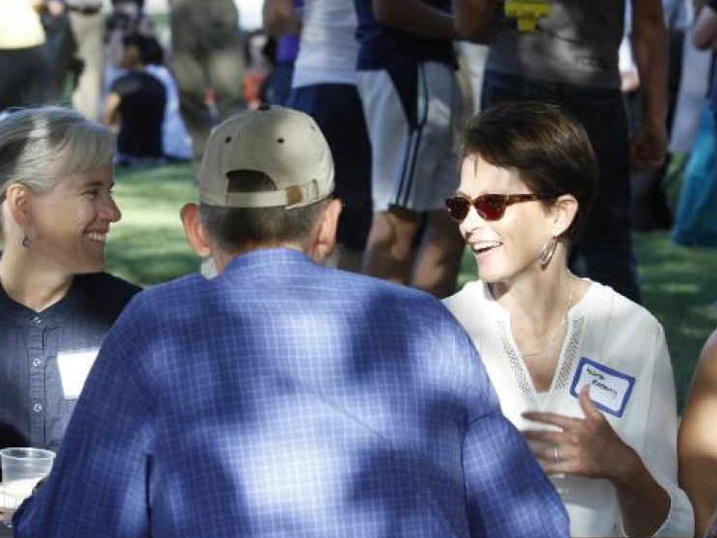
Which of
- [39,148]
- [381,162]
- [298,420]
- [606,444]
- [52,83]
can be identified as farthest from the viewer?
[52,83]

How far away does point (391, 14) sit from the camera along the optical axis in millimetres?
10994

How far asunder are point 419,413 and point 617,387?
1915mm

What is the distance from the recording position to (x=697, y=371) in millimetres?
6289

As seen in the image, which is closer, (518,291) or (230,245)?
(230,245)

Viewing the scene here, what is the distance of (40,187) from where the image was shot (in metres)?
7.10

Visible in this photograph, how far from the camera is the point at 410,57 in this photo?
11.4 m

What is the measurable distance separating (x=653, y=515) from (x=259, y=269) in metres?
1.64

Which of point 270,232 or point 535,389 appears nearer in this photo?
point 270,232

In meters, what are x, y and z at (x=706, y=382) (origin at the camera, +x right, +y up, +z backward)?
(0.69, -0.22, -6.24)

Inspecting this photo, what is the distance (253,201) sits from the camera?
15.0 feet

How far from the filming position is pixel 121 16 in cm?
3327

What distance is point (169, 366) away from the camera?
4.23 meters

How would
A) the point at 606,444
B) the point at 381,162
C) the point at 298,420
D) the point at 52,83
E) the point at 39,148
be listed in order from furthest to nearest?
1. the point at 52,83
2. the point at 381,162
3. the point at 39,148
4. the point at 606,444
5. the point at 298,420

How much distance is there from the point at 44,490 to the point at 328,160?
738mm

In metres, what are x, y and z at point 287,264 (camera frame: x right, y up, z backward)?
(-0.10, 0.01, -4.40)

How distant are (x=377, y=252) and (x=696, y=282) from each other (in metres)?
3.98

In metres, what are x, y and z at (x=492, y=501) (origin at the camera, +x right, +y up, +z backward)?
(0.19, -0.33, -4.41)

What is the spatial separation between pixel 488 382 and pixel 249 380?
39 cm

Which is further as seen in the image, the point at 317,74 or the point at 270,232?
the point at 317,74

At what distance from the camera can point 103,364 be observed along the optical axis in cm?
430

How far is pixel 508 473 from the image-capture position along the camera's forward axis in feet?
14.5

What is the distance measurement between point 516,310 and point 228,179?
191cm
